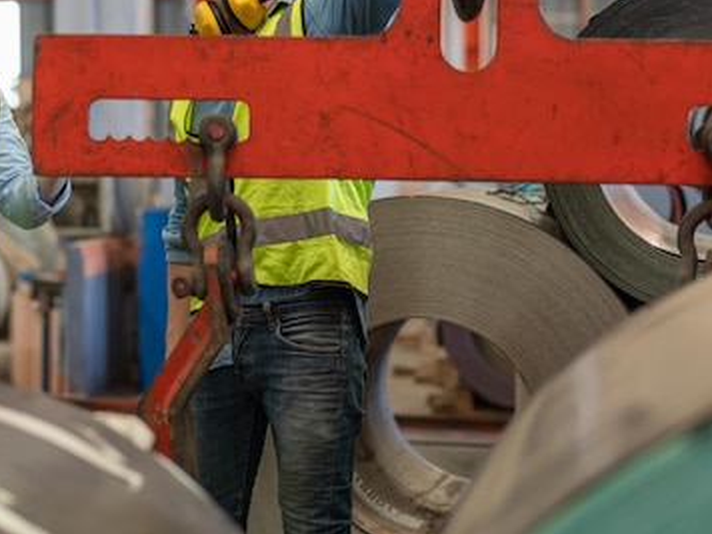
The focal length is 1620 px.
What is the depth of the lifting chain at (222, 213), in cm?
201.4
